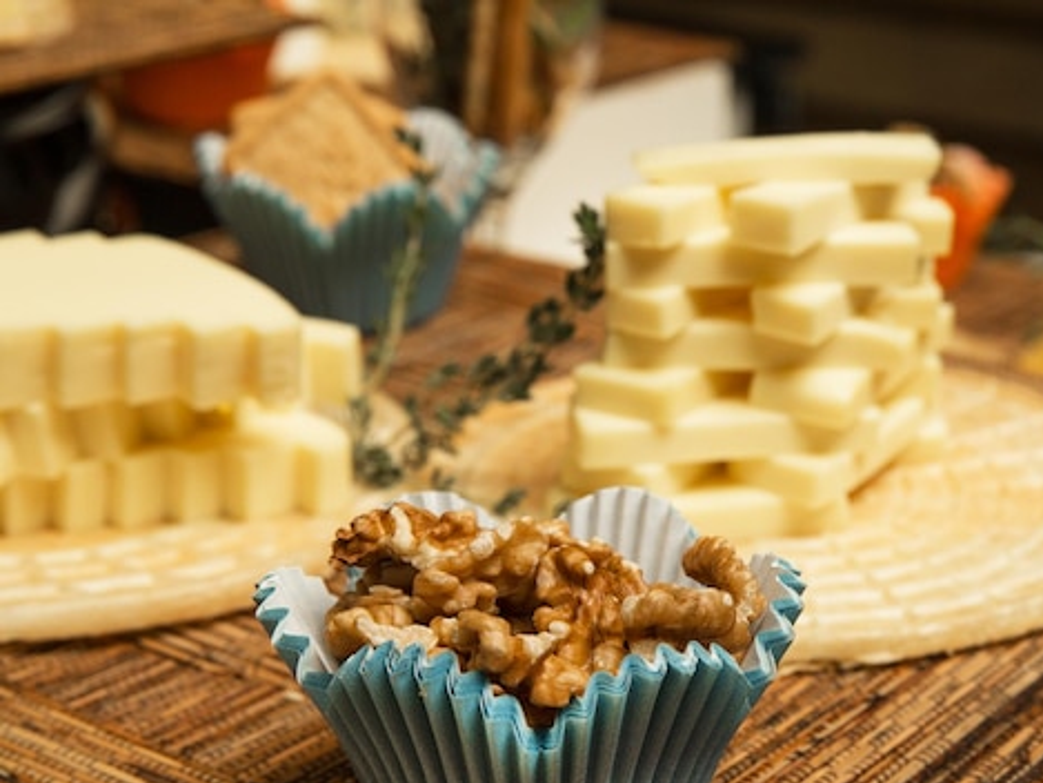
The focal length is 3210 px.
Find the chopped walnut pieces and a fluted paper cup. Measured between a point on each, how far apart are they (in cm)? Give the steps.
Chopped walnut pieces: pixel (530, 601), depth ≈ 46.6 cm
Fluted paper cup: pixel (519, 768), depth ≈ 44.9 cm
Gap in the image plane ≈ 2.3 cm
Depth gap = 46.6 − 44.9 = 1.7 cm
Straight-line distance = √(gap in the image plane² + depth gap²) = √(2.3² + 1.7²) = 2.9 cm
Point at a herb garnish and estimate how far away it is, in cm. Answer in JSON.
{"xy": [457, 377], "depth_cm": 61.6}
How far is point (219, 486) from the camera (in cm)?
56.9
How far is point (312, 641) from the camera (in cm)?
46.4
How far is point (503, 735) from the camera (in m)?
0.446
